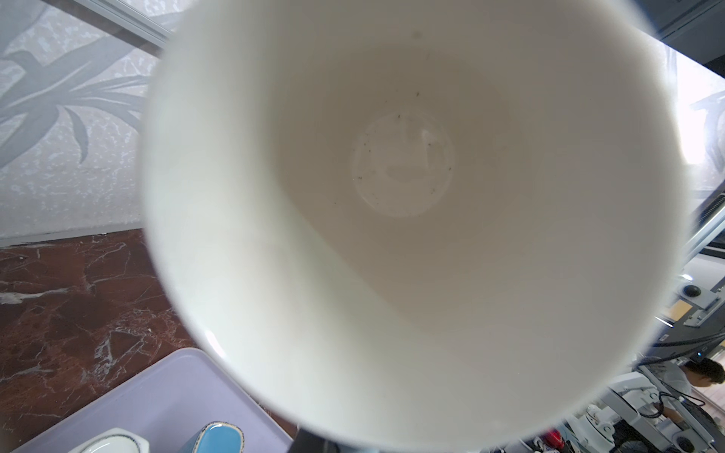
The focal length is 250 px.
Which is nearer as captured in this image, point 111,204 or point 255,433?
point 255,433

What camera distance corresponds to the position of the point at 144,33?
1.358ft

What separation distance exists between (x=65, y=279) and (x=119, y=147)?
243mm

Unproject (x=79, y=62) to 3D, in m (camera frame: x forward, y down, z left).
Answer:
(0.391, -0.234, 0.433)

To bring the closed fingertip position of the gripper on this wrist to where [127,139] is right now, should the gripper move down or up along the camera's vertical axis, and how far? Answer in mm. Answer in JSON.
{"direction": "up", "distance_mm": 212}

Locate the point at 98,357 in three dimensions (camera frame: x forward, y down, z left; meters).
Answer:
(0.360, 0.175, 0.372)

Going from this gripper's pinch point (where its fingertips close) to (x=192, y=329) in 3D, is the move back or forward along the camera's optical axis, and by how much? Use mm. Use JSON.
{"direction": "back", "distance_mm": 40}

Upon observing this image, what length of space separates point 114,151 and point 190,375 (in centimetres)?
43.0

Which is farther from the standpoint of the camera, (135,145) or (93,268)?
(135,145)

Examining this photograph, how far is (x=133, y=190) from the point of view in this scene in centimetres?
57.3

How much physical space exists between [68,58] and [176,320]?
16.41 inches

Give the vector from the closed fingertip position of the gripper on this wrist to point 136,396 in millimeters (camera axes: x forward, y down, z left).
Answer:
(253, 168, 307)

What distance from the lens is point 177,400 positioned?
0.371m

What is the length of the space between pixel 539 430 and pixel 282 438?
0.482 m

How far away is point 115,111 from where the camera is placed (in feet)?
1.526

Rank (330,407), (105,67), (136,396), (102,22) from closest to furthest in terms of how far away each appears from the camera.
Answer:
(330,407), (136,396), (102,22), (105,67)

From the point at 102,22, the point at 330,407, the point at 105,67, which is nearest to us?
the point at 330,407

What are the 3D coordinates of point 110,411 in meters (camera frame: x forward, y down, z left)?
(0.322, 0.220, 0.318)

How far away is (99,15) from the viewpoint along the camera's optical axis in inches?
14.91

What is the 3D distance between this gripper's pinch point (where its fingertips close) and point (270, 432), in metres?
0.431

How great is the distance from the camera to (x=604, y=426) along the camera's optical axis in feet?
3.128

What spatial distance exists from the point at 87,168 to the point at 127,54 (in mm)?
212

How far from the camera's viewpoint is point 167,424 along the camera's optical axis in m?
0.343

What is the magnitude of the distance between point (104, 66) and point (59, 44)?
53mm

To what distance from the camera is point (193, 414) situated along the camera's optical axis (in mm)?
369

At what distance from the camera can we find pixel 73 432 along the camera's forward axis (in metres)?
0.291

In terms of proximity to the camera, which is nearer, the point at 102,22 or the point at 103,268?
the point at 102,22
